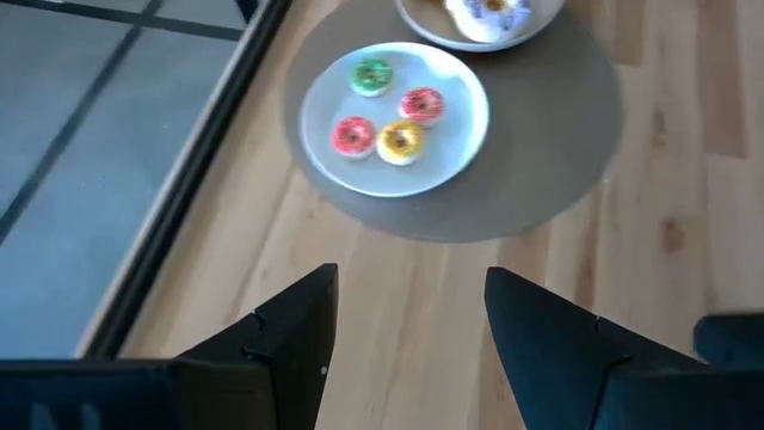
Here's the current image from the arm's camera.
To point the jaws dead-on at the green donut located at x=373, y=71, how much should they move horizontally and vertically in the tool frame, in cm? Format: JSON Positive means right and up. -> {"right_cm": -2.5, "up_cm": 6.4}
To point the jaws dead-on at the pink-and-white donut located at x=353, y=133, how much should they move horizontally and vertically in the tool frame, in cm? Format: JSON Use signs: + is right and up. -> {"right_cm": -4.5, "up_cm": 0.0}
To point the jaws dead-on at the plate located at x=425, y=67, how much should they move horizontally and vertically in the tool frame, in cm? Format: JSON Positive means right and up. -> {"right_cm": 3.6, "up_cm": 6.8}
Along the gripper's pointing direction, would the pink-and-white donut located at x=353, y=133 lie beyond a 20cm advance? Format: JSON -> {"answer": true}
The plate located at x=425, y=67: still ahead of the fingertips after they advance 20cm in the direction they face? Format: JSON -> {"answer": true}
